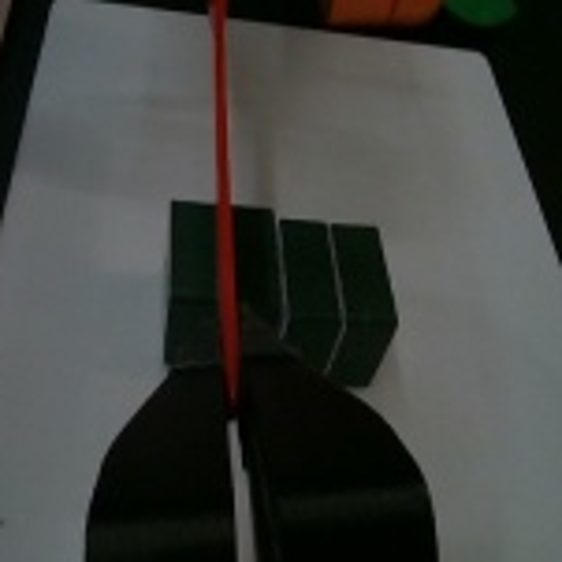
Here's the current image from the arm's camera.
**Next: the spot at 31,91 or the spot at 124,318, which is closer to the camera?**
the spot at 124,318

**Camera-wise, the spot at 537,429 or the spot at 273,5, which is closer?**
the spot at 537,429

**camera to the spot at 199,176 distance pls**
roughly 28.5 cm

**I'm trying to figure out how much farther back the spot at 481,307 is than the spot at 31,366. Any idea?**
roughly 5.8 cm

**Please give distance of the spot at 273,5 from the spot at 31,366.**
roughly 24.6 cm

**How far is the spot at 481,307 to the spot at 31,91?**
roughly 24.3 cm

